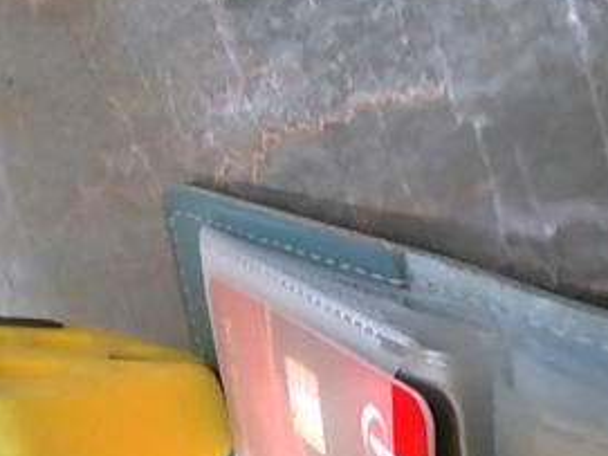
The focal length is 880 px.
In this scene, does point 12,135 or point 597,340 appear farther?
point 12,135

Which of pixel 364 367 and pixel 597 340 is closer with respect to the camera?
pixel 597 340

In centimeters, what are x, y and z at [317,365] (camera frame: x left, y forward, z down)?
(-0.2, 11.1, 1.7)

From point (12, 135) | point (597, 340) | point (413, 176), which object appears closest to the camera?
point (597, 340)

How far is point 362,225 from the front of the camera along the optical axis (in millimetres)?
108

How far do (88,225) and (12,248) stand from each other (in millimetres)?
53

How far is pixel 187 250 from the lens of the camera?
0.145 m

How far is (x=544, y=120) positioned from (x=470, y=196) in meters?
0.014

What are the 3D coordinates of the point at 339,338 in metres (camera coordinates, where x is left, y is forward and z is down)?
(-0.004, 0.105, 0.013)

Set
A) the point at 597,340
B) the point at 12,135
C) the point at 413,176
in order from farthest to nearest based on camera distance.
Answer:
1. the point at 12,135
2. the point at 413,176
3. the point at 597,340

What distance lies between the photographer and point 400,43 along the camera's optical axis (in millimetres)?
94

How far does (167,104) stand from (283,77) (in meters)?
0.033

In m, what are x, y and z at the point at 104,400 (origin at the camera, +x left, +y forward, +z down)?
(0.028, 0.128, 0.025)

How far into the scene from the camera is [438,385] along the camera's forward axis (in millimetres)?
90

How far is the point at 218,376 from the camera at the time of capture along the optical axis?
0.481 feet

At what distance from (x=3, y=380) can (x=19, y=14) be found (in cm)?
7.9

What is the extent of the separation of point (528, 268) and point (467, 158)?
1.3 centimetres

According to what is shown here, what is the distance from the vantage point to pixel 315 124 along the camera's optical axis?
0.362 ft

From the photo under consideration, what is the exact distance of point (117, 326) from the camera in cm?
18.5

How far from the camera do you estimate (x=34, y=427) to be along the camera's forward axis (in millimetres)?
121

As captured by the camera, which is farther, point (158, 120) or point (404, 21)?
point (158, 120)

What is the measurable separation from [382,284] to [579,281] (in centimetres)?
2.7

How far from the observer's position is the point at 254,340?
12.6 cm
